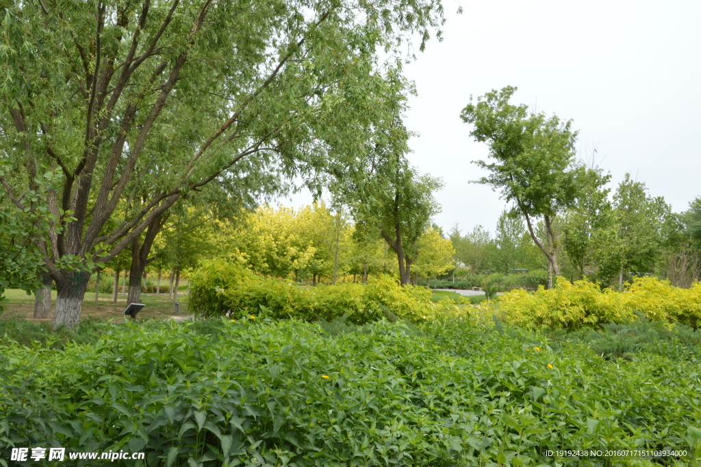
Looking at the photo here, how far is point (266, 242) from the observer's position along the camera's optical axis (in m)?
24.0

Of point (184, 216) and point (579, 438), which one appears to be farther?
point (184, 216)

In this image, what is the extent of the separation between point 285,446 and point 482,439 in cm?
112

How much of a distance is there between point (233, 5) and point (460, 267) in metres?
53.2

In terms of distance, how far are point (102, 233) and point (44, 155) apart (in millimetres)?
8737

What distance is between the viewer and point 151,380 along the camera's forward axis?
2.59 meters

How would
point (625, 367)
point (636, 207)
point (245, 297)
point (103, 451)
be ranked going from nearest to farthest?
point (103, 451)
point (625, 367)
point (245, 297)
point (636, 207)

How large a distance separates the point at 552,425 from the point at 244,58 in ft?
30.1

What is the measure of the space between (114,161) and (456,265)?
49.8 meters

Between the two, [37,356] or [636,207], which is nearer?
[37,356]

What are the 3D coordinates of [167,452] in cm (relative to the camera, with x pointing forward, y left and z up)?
(232, 93, -110)

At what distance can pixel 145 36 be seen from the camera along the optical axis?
931cm

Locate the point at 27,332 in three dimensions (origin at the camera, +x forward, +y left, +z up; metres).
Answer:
(5.86, 4.13, -1.26)

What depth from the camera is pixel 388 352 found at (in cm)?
414

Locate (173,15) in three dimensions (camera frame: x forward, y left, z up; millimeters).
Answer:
(8352, 3224, 3966)

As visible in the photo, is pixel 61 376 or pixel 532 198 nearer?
pixel 61 376

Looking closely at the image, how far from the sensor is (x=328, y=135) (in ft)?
28.7

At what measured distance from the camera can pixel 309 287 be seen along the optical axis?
30.6ft

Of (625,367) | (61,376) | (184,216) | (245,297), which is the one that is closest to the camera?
(61,376)

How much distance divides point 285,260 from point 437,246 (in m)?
12.3

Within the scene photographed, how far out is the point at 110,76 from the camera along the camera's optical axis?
28.3 feet

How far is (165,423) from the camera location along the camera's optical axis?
2242 mm

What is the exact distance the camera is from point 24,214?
285cm
